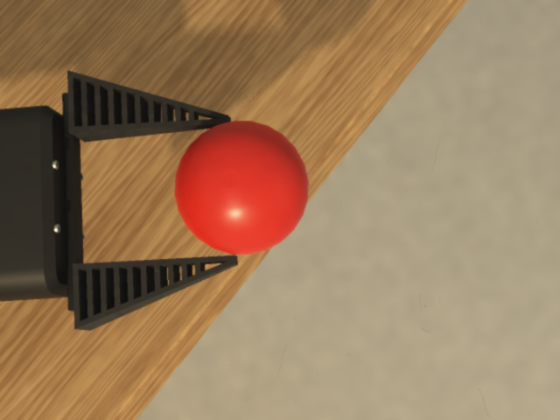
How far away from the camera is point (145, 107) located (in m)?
0.641

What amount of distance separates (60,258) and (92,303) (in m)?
0.029

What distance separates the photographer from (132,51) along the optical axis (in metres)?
0.845

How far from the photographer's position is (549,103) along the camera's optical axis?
168.4 centimetres

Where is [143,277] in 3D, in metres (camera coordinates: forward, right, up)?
(0.616, -0.072, -0.036)

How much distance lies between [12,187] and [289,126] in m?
0.246

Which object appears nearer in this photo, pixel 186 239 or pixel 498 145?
pixel 186 239

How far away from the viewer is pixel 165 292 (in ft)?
2.024

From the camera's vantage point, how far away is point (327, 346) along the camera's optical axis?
60.34 inches

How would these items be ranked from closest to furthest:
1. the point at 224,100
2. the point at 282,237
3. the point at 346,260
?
the point at 282,237
the point at 224,100
the point at 346,260

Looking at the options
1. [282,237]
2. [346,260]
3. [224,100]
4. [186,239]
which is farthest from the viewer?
[346,260]

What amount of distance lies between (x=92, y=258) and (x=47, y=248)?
160 mm

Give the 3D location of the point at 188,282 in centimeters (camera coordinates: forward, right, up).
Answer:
(61.5, -4.8, -3.8)

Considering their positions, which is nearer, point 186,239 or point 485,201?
point 186,239

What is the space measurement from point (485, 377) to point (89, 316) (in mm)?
967

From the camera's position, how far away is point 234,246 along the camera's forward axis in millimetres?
602

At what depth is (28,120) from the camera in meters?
0.617

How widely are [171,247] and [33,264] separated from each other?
171mm

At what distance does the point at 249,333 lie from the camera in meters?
1.549

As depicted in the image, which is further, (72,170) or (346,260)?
(346,260)

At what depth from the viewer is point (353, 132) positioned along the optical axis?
2.664 feet

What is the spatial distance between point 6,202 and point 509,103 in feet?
3.892

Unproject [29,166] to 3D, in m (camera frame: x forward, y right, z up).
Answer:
(0.613, -0.132, 0.023)
